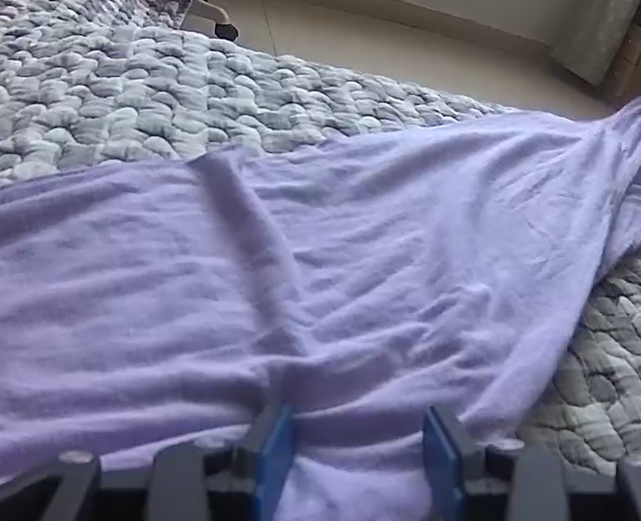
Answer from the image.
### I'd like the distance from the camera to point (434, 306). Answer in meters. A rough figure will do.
0.22 meters

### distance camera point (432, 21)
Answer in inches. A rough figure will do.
90 inches

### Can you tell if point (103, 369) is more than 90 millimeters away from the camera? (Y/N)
Y

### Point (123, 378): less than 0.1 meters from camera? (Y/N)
N

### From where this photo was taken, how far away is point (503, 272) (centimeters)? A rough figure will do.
25 centimeters

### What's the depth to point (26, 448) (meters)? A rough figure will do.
0.13 meters

